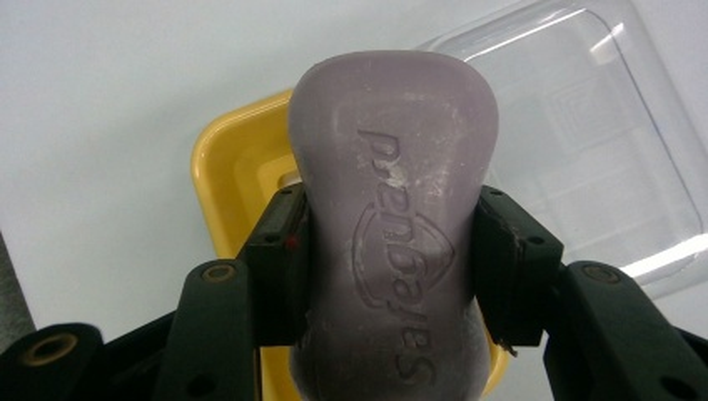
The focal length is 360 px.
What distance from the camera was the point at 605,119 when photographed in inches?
6.30

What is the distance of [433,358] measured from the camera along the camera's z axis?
2.88 inches

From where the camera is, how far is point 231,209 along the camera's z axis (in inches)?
5.83

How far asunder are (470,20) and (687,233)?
134 mm

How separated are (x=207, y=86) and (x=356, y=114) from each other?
130 mm

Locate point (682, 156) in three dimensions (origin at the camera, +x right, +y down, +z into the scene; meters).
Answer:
(0.143, -0.020, 0.157)

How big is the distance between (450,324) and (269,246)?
0.132 ft

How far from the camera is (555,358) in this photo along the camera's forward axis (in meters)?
0.069

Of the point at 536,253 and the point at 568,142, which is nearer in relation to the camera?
the point at 536,253

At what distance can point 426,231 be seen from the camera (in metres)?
0.075

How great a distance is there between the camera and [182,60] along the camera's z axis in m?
0.179

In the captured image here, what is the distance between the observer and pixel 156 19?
0.593 ft

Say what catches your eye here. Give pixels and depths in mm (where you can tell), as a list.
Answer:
- clear lid [603,141]
- soap bar [393,208]: 75 mm

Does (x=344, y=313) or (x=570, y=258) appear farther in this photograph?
(x=570, y=258)

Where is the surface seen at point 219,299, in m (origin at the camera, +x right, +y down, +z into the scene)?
(-0.023, 0.017, 0.061)

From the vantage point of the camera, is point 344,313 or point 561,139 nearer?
point 344,313

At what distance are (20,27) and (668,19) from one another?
313 millimetres

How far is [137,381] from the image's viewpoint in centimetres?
6.0
